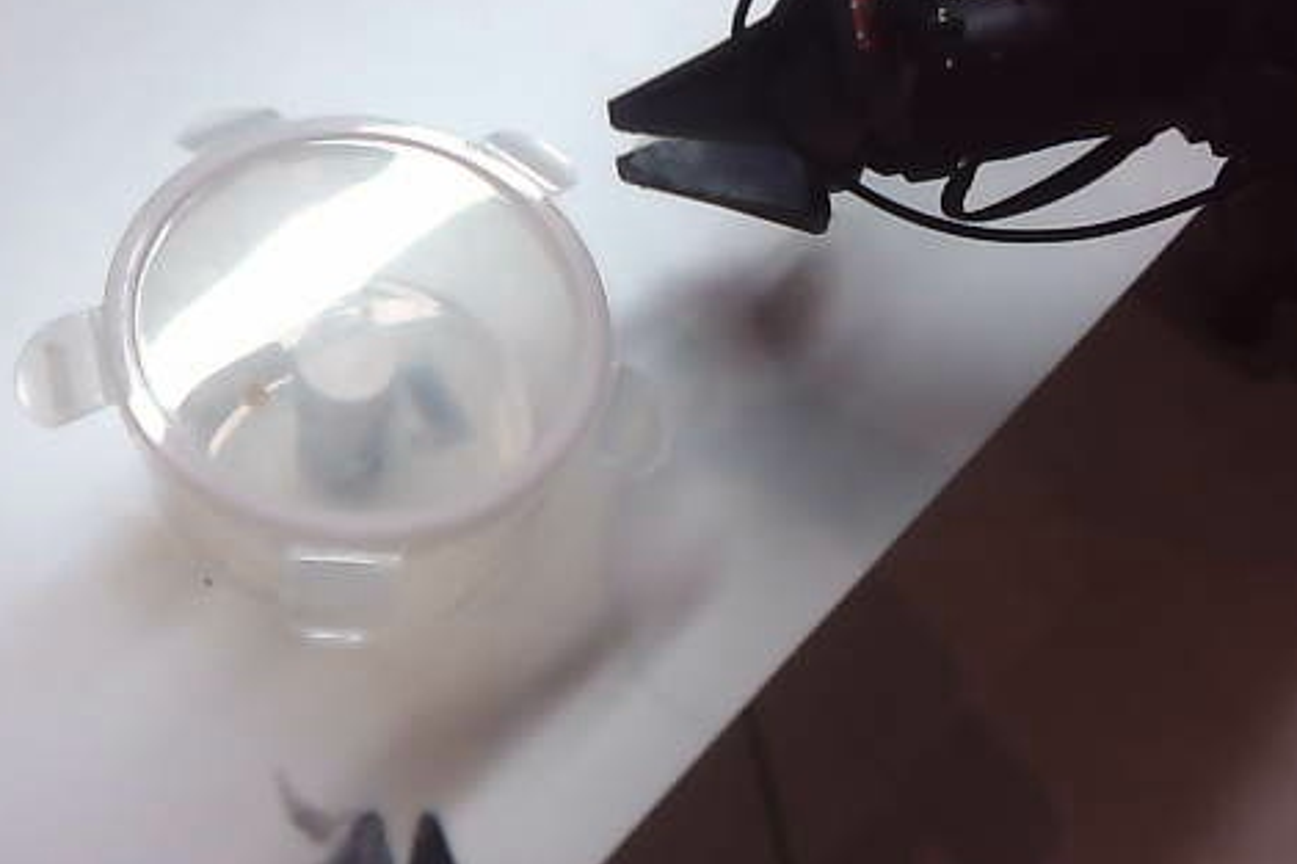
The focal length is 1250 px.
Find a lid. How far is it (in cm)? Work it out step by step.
Position in the image: (362, 321)
Opposite edges: (109, 338), (606, 322)
Apparent size = √((606 - 109)² + (338 - 322)²) = 497 px
Physical size ≈ 14.9 cm
Depth = focal length · physical size / apparent size = 1250 · 14.9 / 497 = 37.5 cm
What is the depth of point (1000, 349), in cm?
52.7
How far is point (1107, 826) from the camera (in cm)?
123.0
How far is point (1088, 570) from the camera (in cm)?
137.0
